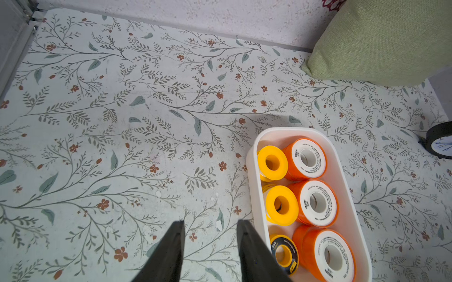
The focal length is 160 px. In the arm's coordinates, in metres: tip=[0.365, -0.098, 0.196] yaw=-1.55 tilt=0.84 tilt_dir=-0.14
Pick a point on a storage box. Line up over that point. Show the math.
Storage box: pixel (252, 161)
Spot straight below the gripper: (195, 211)
Gap right in the picture ≈ 0.088 m
Gap up in the picture ≈ 0.075 m
Picture right, in the arm's axes = (cos(yaw), sin(yaw)) = (cos(-1.55), sin(-1.55)) = (0.021, -1.000)
Picture up, in the arm's axes = (-sin(yaw), cos(yaw)) = (1.000, 0.021)
Move = gap right × picture right + gap up × picture up = 0.088 × (0.021, -1.000) + 0.075 × (1.000, 0.021) = (0.077, -0.086) m
Goal = tip + move = (0.365, -0.098) + (0.077, -0.086) = (0.442, -0.184) m
Length of the move = √(0.077² + (-0.086)²) = 0.115 m
Already lined up (within 0.02 m)? 0.115 ≥ 0.02, so no
